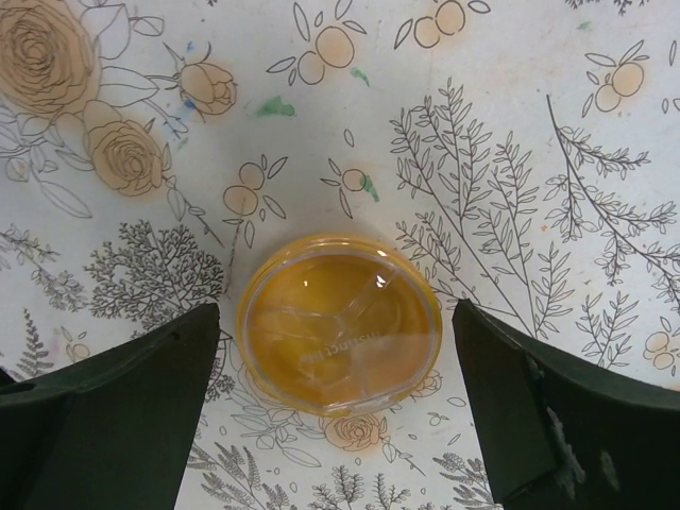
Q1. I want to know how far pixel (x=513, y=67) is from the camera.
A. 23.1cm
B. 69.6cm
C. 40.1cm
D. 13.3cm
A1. D. 13.3cm

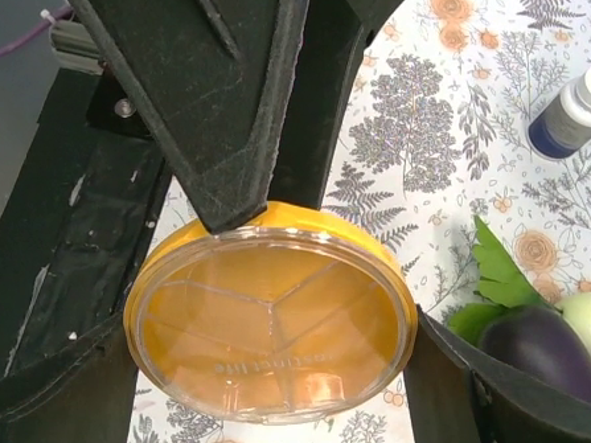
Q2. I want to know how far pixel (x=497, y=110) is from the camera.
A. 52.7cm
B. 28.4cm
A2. A. 52.7cm

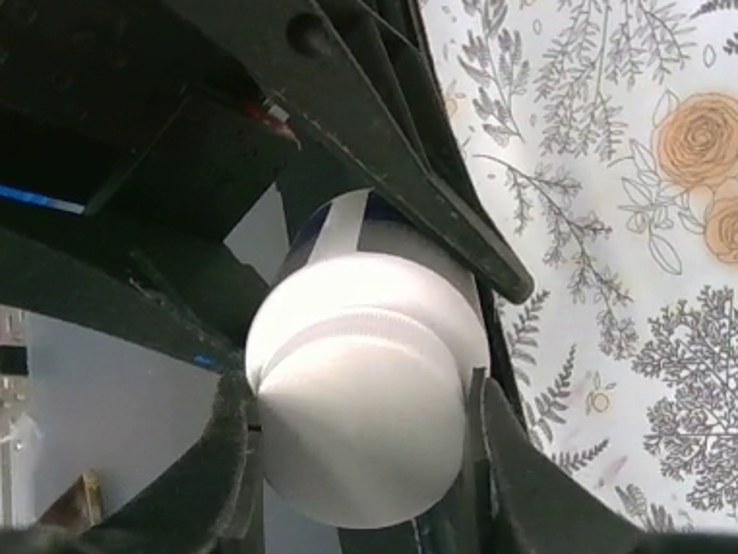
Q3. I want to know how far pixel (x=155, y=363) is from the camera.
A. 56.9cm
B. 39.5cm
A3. A. 56.9cm

